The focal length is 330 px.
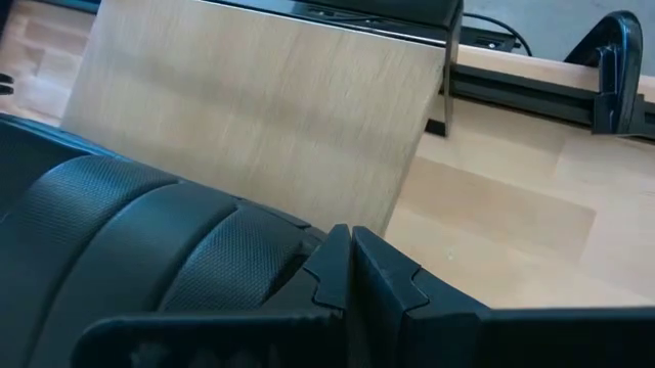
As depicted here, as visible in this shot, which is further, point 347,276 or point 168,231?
point 168,231

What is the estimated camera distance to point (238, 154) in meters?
0.152

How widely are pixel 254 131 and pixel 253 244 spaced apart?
0.220 feet

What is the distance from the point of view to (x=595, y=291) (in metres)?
0.226

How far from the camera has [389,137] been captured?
0.127m

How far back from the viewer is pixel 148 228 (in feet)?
0.329

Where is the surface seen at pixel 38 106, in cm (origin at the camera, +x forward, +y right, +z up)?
(43.1, -37.5, 9.9)

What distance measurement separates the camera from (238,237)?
100 millimetres

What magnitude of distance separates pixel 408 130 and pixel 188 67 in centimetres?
11.4

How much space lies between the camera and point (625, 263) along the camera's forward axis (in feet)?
0.727

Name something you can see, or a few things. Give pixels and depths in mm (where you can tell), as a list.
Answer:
- slide (134, 235)
- plank (257, 113): 150 mm

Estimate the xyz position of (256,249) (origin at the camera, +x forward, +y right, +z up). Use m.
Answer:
(0.097, -0.020, -0.020)

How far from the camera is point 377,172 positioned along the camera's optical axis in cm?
12.9

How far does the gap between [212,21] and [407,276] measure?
0.499ft

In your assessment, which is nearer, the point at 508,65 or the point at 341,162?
the point at 341,162

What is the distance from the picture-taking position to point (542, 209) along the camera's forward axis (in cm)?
24.0

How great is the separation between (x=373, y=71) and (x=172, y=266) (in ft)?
0.321

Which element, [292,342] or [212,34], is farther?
[212,34]
